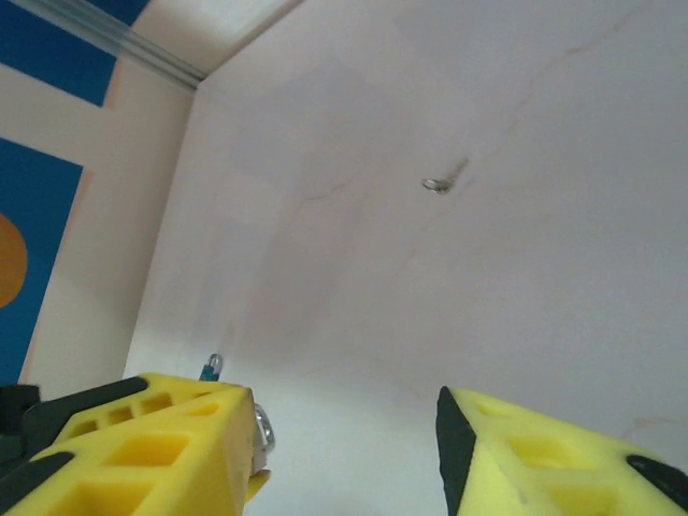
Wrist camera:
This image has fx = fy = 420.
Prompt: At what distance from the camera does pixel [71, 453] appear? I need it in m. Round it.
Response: 0.06 m.

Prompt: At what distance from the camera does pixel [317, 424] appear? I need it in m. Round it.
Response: 0.33 m.

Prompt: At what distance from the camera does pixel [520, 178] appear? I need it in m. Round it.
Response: 0.26 m.

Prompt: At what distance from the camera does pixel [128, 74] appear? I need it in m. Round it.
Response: 0.74 m.

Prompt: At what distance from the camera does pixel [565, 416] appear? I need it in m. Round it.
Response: 0.21 m.

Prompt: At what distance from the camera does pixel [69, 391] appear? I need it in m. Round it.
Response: 0.66 m.

